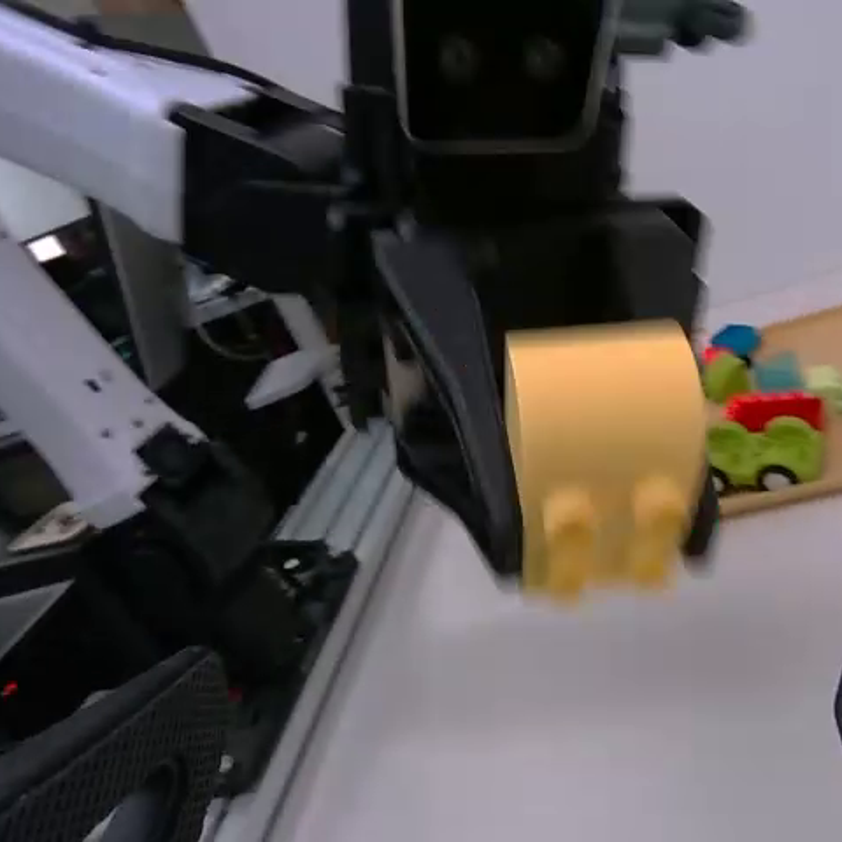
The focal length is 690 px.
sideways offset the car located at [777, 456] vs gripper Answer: right by 176 mm
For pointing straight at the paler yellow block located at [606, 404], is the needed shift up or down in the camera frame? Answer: up
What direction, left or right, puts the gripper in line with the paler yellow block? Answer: right
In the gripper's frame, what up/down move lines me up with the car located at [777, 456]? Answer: down by 156 mm
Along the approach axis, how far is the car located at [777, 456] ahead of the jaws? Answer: 358 mm
